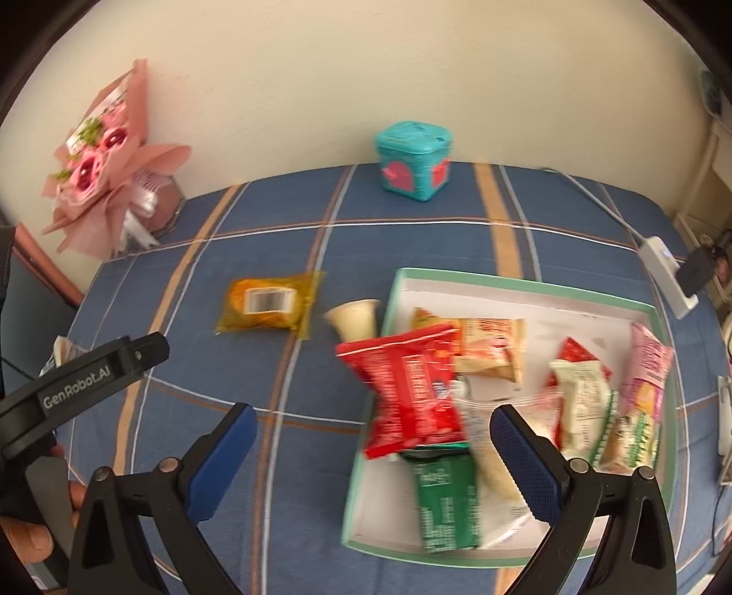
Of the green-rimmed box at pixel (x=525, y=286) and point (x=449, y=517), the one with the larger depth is the green-rimmed box at pixel (x=525, y=286).
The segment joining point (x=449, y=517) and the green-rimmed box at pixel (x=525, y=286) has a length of 20.0 centimetres.
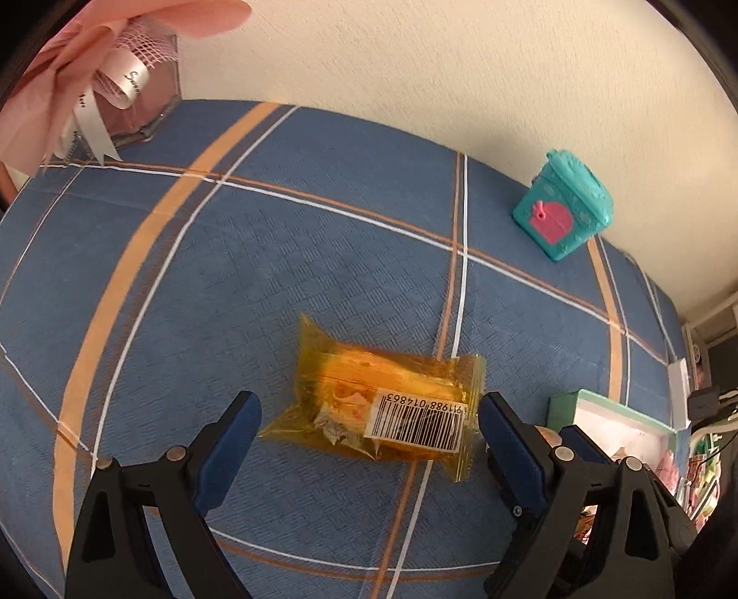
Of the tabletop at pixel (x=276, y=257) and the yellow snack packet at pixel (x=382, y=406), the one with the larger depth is the tabletop.
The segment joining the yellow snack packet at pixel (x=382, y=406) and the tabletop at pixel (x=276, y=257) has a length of 11.2 centimetres.
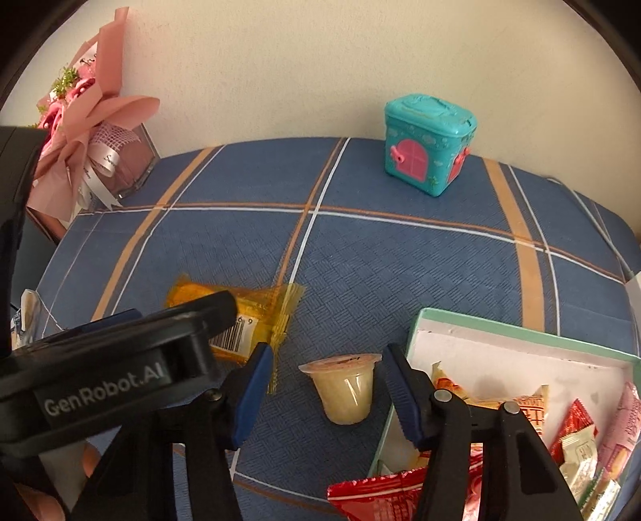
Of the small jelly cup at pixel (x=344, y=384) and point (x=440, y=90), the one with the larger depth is point (x=440, y=90).
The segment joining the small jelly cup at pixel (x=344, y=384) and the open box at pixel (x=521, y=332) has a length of 12.1 centimetres.
